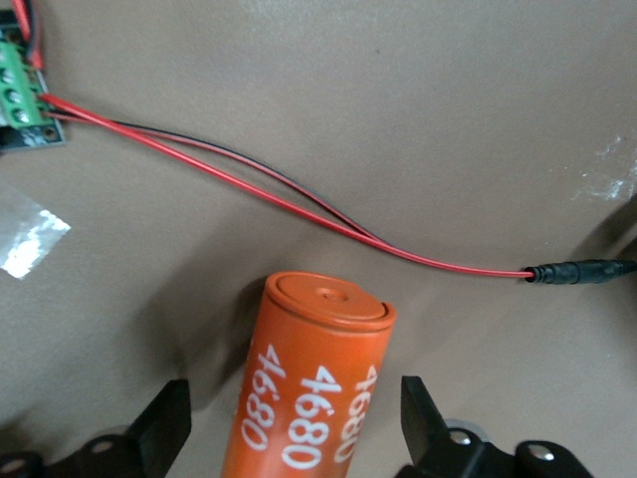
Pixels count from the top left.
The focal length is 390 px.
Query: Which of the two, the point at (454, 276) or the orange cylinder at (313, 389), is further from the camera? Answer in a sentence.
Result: Ranking the point at (454, 276) and the orange cylinder at (313, 389) by depth, the farther comes out as the point at (454, 276).
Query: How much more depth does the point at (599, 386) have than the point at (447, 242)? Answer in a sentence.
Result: Seen from the camera, the point at (599, 386) lies further off than the point at (447, 242) by about 0.045 m.
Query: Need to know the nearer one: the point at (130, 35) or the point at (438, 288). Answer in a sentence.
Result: Checking the point at (130, 35) against the point at (438, 288), the one with less depth is the point at (130, 35).
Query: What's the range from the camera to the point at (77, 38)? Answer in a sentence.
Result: The distance from the camera to the point at (77, 38) is 0.115 m.
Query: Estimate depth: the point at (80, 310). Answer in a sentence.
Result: From where the picture was taken, the point at (80, 310) is about 0.133 m away.
